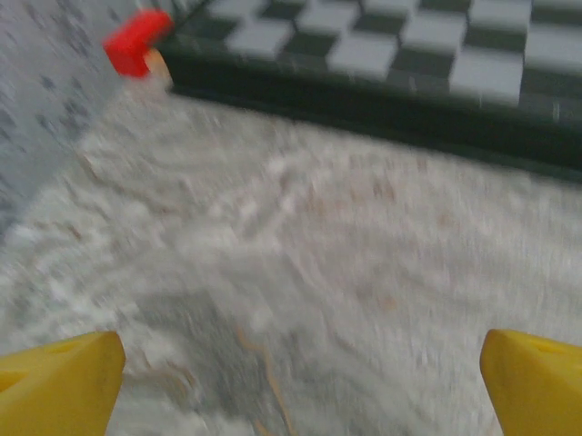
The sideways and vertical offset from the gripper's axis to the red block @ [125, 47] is 0.146 m left and 0.073 m up.
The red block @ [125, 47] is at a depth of 0.294 m.
